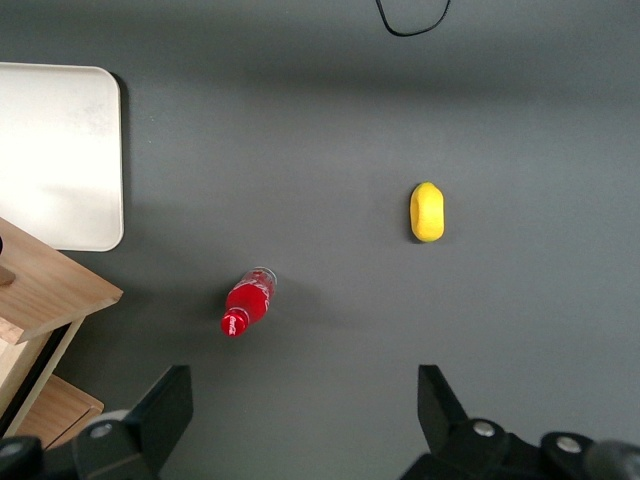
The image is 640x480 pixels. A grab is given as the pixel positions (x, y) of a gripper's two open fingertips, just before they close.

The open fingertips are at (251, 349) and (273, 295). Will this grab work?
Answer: No

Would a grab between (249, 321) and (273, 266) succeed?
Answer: No

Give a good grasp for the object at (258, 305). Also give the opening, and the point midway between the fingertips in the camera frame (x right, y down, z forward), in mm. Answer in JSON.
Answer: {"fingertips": [[219, 305], [260, 321]], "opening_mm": 50, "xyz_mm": [-97, 84, 446]}

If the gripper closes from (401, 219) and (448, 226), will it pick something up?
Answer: Yes

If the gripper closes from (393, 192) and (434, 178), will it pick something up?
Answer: No

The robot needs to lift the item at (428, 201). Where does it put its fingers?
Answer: [[405, 211], [445, 210]]

